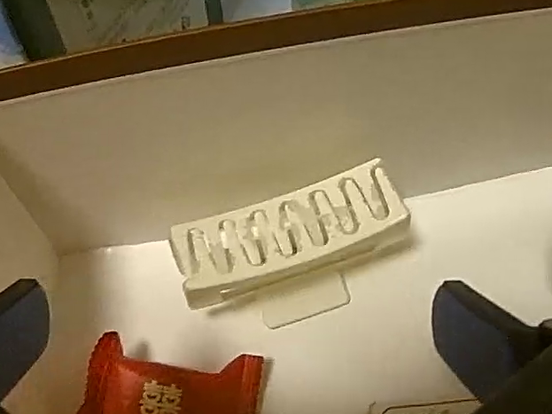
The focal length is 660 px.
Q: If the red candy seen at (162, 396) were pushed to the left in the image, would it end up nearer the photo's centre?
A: No.
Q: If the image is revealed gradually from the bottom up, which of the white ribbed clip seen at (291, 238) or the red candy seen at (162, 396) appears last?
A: The white ribbed clip.
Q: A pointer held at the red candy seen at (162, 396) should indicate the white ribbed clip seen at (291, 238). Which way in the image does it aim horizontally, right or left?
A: Right.
